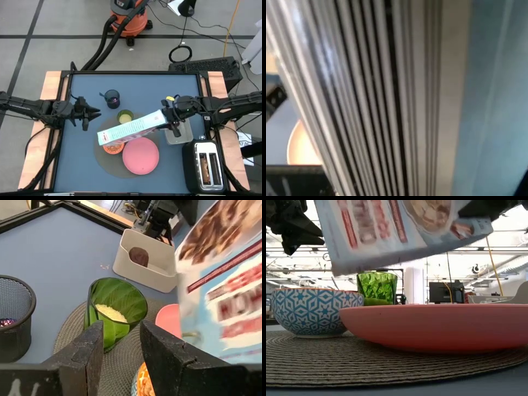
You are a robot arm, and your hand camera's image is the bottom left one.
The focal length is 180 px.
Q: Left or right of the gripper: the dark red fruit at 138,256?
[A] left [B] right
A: B
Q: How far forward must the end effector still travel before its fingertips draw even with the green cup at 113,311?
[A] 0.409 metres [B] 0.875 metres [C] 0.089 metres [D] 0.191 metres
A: D
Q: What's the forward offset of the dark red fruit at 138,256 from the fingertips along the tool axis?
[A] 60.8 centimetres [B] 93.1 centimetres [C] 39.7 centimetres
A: C
